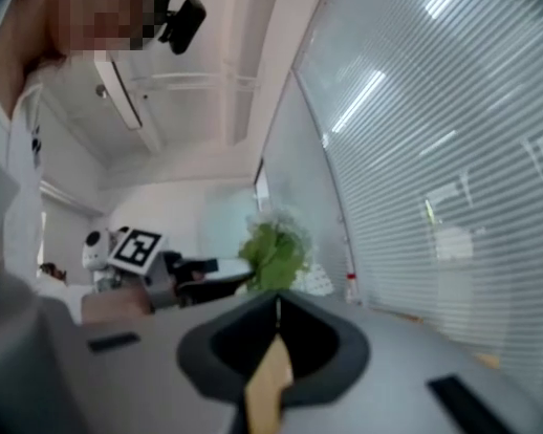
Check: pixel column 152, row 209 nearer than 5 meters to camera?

yes

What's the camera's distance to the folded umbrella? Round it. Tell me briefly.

I can't tell, because I don't see any folded umbrella.

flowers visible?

yes

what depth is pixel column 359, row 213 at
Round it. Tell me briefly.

The estimated depth of pixel column 359, row 213 from the camera is 0.6 meters.

